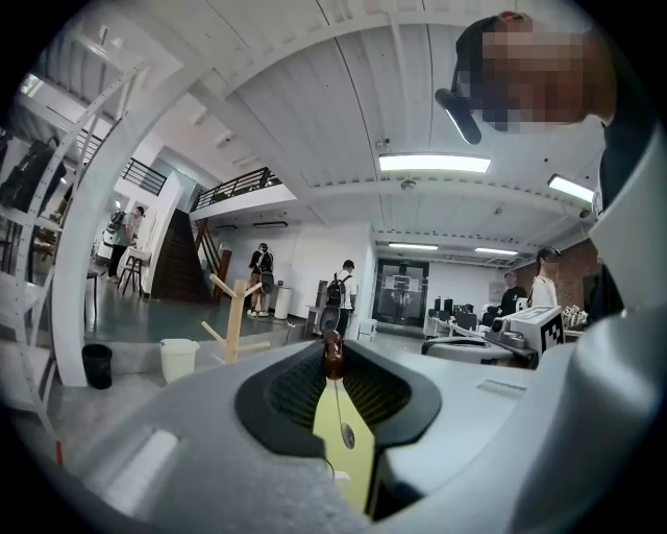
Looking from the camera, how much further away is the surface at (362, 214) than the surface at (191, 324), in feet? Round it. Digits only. 6
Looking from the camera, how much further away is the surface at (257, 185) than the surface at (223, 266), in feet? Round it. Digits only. 2
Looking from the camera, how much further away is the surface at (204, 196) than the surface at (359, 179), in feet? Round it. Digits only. 9
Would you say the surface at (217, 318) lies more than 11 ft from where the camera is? no
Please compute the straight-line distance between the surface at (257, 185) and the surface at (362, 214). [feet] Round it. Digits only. 10
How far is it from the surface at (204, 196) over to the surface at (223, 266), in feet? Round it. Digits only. 14
